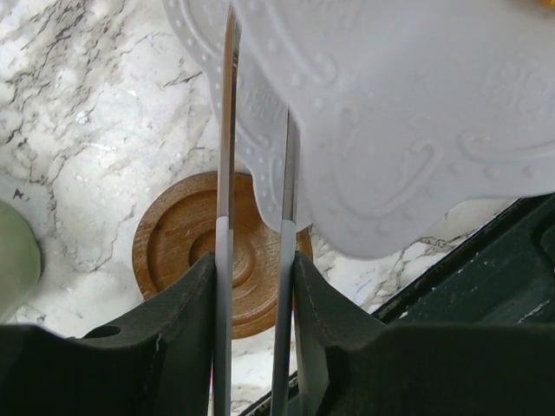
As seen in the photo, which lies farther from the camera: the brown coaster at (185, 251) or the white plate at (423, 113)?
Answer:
the brown coaster
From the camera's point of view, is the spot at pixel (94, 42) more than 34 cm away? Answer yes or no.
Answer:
no
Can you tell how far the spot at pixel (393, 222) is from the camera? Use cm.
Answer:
8.1 cm
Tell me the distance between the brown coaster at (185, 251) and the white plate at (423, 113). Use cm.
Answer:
17.7 cm
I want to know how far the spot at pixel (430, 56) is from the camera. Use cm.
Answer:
8.2 cm
